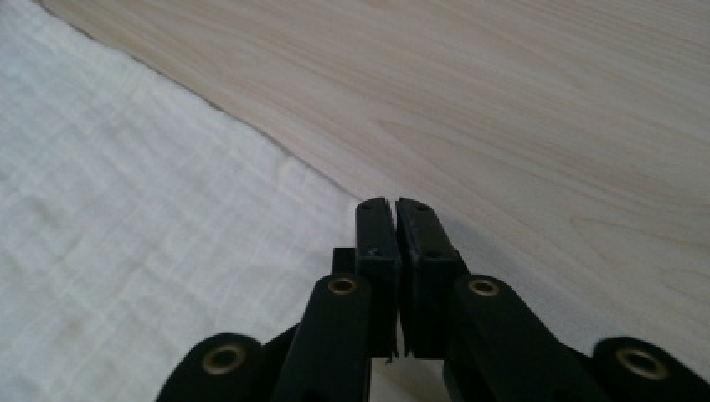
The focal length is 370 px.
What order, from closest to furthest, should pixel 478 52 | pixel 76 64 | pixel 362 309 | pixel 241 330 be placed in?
pixel 362 309, pixel 241 330, pixel 478 52, pixel 76 64

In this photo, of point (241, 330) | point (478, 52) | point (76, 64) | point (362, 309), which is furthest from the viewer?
point (76, 64)

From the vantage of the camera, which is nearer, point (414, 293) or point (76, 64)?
point (414, 293)

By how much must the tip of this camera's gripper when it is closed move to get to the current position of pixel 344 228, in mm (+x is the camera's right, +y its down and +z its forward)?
(-12, 3, 12)

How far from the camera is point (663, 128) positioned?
124 millimetres

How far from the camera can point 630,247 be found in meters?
0.109

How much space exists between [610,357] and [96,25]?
255 mm

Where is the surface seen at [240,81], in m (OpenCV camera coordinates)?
(-0.051, -0.053, 0.162)

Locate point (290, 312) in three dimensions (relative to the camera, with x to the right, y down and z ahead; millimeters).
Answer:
(-20, 35, 114)

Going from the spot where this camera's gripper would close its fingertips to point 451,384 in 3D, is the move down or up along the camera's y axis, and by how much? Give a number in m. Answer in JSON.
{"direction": "down", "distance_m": 0.029}

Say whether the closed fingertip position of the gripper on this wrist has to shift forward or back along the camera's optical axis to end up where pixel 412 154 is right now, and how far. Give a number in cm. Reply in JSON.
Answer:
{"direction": "forward", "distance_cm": 2.1}

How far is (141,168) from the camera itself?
0.148 meters

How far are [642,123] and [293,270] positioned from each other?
0.131m

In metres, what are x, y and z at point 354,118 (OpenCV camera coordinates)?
(0.000, -0.033, 0.144)

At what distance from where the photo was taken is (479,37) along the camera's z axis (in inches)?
6.05

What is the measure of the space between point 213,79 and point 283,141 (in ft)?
0.171

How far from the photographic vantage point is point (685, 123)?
4.87 inches

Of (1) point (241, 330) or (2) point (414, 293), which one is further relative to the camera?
(1) point (241, 330)

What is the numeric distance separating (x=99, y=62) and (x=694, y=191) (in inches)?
9.93

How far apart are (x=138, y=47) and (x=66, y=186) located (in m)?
0.079

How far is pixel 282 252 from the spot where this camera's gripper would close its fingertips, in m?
0.037

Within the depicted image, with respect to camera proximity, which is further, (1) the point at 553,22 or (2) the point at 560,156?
(1) the point at 553,22

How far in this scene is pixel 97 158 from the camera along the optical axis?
0.153 meters

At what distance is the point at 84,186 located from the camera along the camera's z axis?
0.147 m

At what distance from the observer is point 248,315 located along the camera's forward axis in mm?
116

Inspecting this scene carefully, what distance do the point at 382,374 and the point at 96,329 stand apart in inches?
3.82

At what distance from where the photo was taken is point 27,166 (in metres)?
0.157
